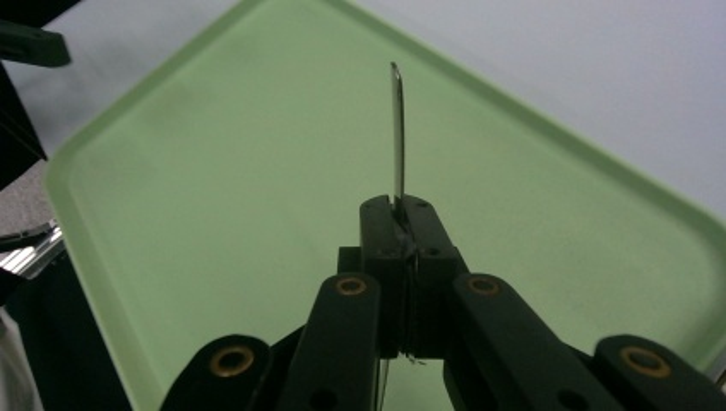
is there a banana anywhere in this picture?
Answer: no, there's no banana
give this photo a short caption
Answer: robot gripper holding a thin metal object
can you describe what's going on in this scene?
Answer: a black gripper is holding a thin, shiny metal object upright between its jaws. below it is a light green tray with raised edges, sitting on a pale surface. some dark equipment and a bit of floor show at the left side.
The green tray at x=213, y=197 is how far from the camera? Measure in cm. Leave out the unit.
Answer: 25.5
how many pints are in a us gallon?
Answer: 8 pints
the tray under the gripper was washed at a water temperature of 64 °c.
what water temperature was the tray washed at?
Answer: it was washed at 64 °c.
